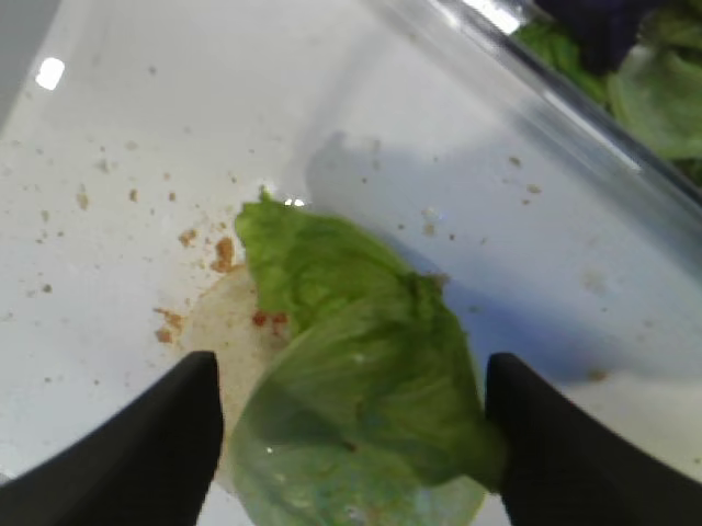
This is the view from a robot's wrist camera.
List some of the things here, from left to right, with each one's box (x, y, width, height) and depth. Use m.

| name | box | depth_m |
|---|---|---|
| clear plastic container | [0, 0, 702, 479] | 0.153 |
| purple lettuce leaf | [535, 0, 132, 75] | 0.118 |

